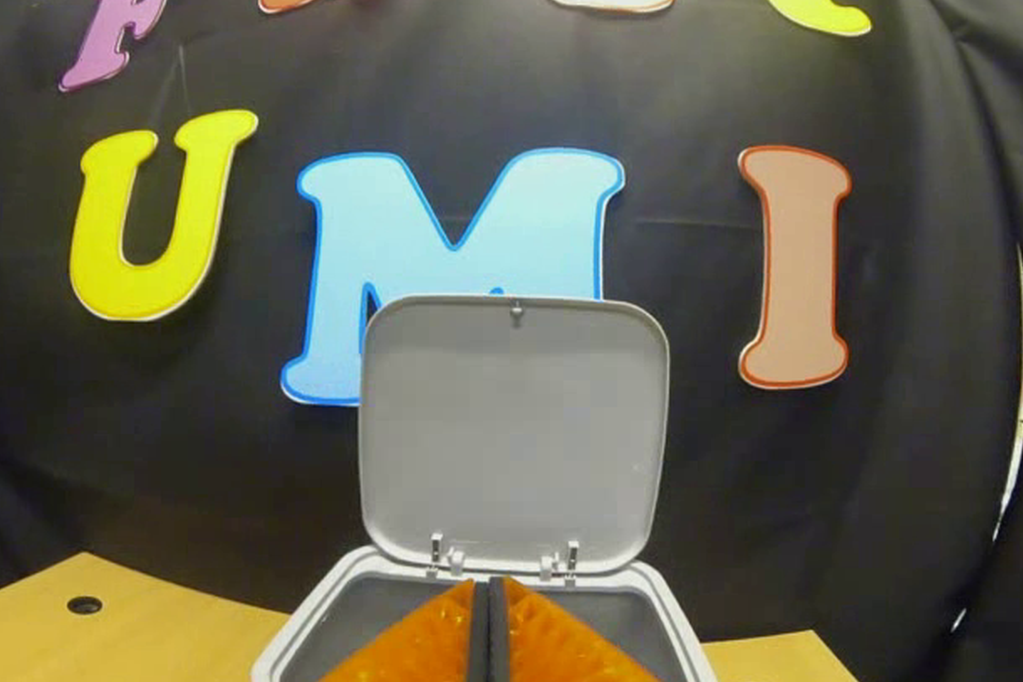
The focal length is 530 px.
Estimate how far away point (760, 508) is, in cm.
53.9
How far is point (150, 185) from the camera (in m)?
0.554
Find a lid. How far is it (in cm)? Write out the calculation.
Pixel: (517, 384)
Endpoints: (359, 425), (662, 442)
Apparent size = sqrt((662 - 359)^2 + (442 - 425)^2) = 303 px
Real size ≈ 18.2 cm
Depth = focal length * real size / apparent size = 530 * 18.2 / 303 = 31.8 cm
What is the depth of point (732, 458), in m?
0.530
